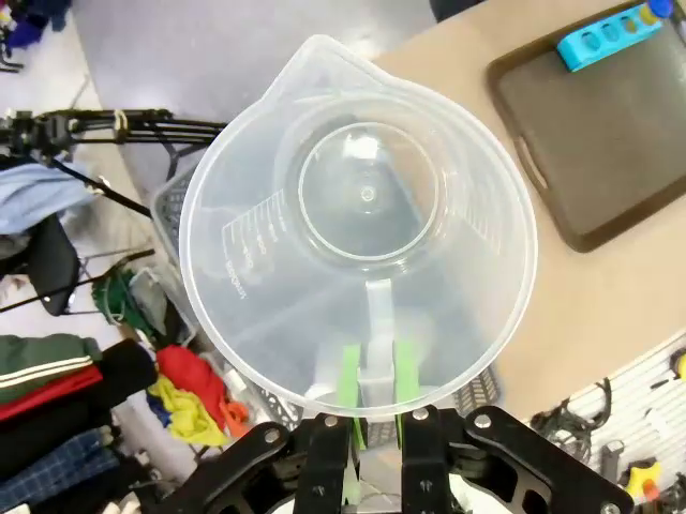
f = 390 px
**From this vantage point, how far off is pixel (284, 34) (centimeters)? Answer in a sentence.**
Along the camera's viewing axis, pixel (284, 34) is 135.6 cm out.

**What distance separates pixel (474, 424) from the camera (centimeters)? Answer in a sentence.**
Pixel (474, 424) has a depth from the camera of 9.6 cm.

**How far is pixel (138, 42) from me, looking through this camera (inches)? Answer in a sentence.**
From where the picture was taken, pixel (138, 42) is about 59.1 in away.

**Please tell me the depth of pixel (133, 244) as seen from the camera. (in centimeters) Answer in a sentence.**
From the lens, pixel (133, 244) is about 175.5 cm away.

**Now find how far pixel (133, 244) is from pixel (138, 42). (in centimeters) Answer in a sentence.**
The distance from pixel (138, 42) to pixel (133, 244) is 102.5 cm.

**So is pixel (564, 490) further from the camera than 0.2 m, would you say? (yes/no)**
no

